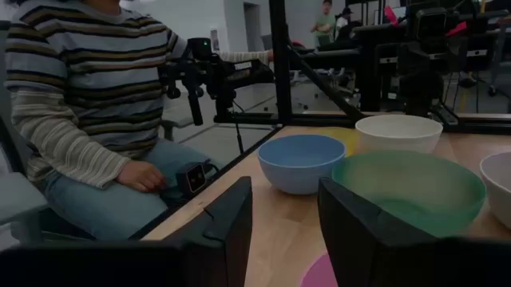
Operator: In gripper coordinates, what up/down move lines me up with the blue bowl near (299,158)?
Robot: down: 5.9 in
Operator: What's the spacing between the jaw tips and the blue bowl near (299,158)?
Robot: 16.0 in
